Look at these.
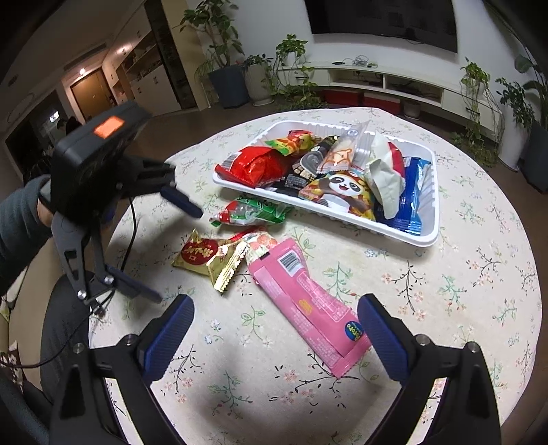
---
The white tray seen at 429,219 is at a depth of 0.165 m.
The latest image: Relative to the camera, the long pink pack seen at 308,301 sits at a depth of 0.148 m.
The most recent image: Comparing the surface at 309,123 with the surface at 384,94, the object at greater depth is the surface at 384,94.
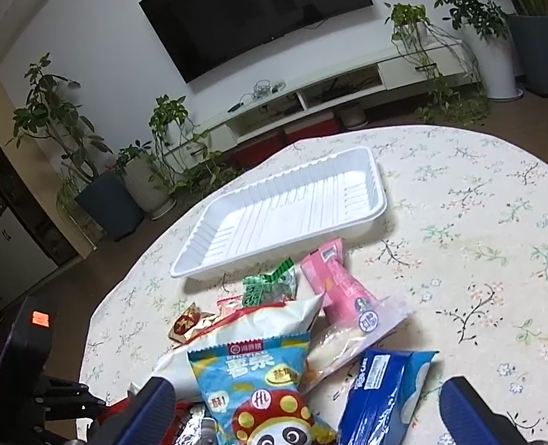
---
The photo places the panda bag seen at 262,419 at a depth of 0.163 m.
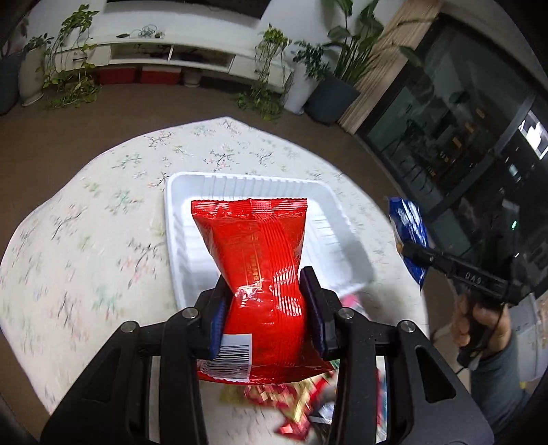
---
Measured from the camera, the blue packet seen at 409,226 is 0.178 m away.
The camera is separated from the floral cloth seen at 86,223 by 0.212 m.
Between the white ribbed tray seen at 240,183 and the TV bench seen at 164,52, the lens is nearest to the white ribbed tray.
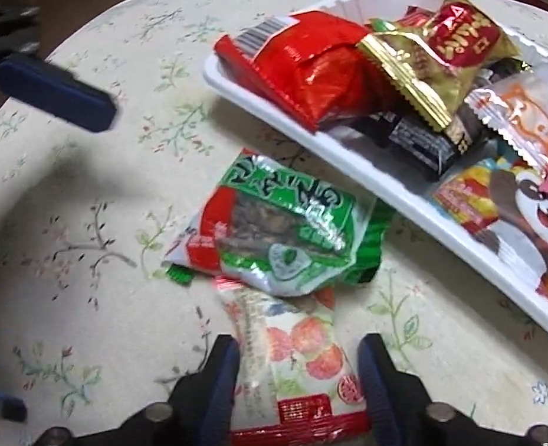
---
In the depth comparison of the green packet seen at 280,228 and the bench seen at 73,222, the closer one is the green packet.
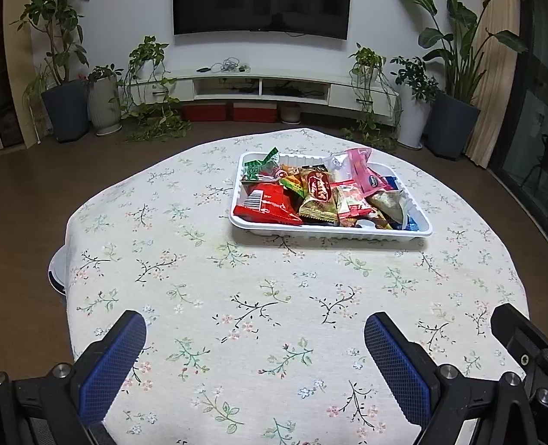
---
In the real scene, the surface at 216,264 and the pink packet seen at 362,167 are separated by 0.280 m, point to point.
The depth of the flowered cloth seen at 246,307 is 0.284 m.
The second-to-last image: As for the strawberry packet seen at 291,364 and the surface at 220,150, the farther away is the surface at 220,150.
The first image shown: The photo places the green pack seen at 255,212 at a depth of 0.216 m.
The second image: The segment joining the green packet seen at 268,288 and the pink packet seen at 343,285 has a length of 0.083 m.
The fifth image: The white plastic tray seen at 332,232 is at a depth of 0.346 m.
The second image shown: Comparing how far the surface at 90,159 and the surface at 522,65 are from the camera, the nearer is the surface at 522,65.
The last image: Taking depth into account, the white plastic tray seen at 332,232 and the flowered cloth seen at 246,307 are 0.148 m apart.
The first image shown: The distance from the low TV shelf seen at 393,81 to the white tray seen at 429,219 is 1.963 m.
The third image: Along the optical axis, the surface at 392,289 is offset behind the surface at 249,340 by 0.304 m.
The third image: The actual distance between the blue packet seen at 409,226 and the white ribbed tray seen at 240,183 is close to 0.252 m.
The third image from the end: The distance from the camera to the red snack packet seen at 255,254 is 0.107 m.
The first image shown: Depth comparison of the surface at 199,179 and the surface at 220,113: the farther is the surface at 220,113.
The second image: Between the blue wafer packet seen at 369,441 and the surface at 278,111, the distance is 2.267 m.
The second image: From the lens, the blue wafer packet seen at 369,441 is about 0.137 m away.
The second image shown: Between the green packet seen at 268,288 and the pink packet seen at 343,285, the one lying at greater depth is the green packet.
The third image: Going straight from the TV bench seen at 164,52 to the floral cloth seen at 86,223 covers 1.953 m.
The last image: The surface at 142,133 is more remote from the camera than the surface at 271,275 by 1.626 m.
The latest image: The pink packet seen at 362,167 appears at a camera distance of 0.422 m.
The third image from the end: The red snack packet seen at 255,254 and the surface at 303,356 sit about 0.058 m from each other.
